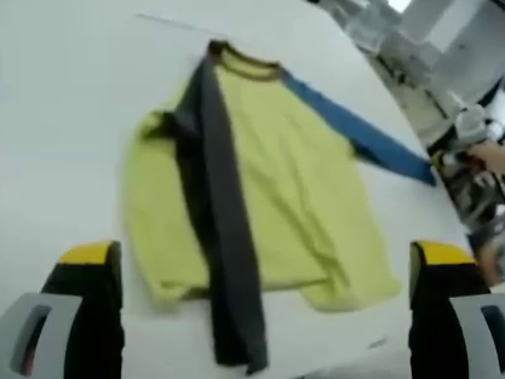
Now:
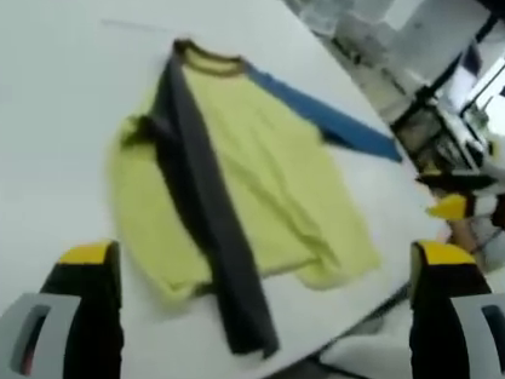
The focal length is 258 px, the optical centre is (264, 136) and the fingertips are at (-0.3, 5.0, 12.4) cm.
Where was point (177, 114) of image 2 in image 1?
[203, 113]
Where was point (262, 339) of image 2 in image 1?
[251, 353]
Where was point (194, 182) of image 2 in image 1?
[208, 183]
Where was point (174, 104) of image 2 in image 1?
[202, 103]
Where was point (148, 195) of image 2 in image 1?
[161, 191]
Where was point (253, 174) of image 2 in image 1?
[274, 183]
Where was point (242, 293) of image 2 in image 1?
[238, 302]
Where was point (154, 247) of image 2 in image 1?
[155, 244]
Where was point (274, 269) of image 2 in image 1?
[279, 284]
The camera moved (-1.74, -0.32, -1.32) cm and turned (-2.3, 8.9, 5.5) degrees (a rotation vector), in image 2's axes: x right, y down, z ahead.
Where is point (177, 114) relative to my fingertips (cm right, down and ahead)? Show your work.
Same point in image 1: (203, 113)
Lens distortion: too large to triangulate
Depth by eye: about 29.7 cm
Right of the camera: about -10.5 cm
Down from the camera: about -2.7 cm
From the fingertips = (right, down, depth) - fingertips = (-10.5, -2.7, 29.7) - (-0.3, 5.0, 12.4) = (-10.2, -7.7, 17.3) cm
Between the fingers? no
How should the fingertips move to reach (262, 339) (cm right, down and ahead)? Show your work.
Same point in image 1: (251, 353)
Lens distortion: large, but it has little effect on this depth
Without the rotation = (251, 353) rotated by (2.3, -8.9, -5.5) degrees = (232, 341)
Disparity in x = 232 - 262 = -30 px
Pixels from centre = 232 - 264 = -32 px
Depth = (focal length * move right - pixels from centre * move ahead) / disparity = (258 * (-1.74) - (-32) * (-1.32)) / (-30) = (-448.92 - 42.24) / (-30) = -491.16 / (-30) = 16.4 cm
Right of the camera: about -0.2 cm
Down from the camera: about 16.7 cm
From the fingertips = (right, down, depth) - fingertips = (-0.2, 16.7, 16.4) - (-0.3, 5.0, 12.4) = (0.1, 11.7, 4.0) cm
Between the fingers? no
